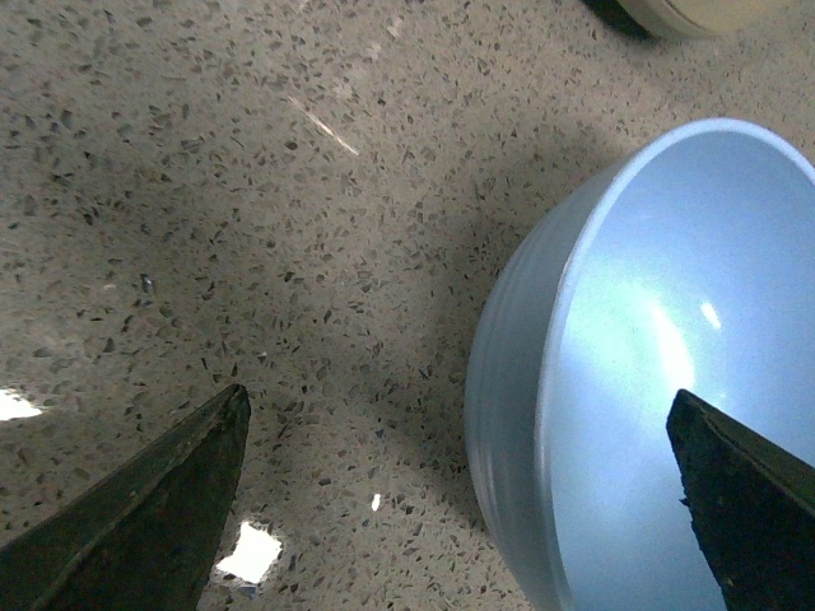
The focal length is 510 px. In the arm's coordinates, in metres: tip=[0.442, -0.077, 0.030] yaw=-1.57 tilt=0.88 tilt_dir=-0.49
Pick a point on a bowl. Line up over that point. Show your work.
Bowl: pixel (662, 345)
Where the gripper would land: (458, 405)
Error right in the picture: about 0.106 m
Error up in the picture: about 0.025 m
Picture right, in the arm's axes = (cos(yaw), sin(yaw)) = (cos(-1.57), sin(-1.57)) = (0.001, -1.000)
Picture up, in the arm's axes = (-sin(yaw), cos(yaw)) = (1.000, 0.001)
Move = error right * picture right + error up * picture up = 0.106 * (0.001, -1.000) + 0.025 * (1.000, 0.001) = (0.025, -0.106) m
Goal = tip + move = (0.442, -0.077) + (0.025, -0.106) = (0.467, -0.183) m
Distance to move = sqrt(0.025^2 + (-0.106)^2) = 0.109 m
Lined up to begin with (within 0.02 m)? 0.109 >= 0.02, so no
